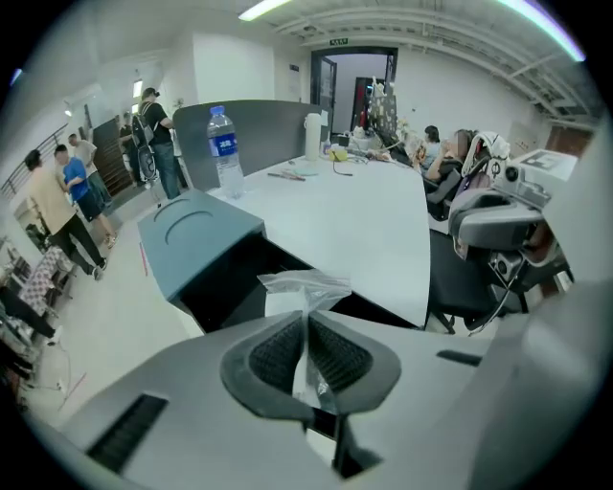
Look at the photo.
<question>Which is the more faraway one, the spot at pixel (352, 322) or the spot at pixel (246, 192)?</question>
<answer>The spot at pixel (246, 192).</answer>
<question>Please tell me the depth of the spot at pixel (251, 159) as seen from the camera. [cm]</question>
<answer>45 cm.</answer>
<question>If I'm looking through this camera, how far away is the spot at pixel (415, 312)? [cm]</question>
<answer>17 cm.</answer>
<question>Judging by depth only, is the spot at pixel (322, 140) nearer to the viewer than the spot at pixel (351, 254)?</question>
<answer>No.</answer>
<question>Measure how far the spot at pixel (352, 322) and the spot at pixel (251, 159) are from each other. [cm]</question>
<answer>56 cm.</answer>
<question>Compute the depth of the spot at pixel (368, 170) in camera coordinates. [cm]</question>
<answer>59 cm.</answer>
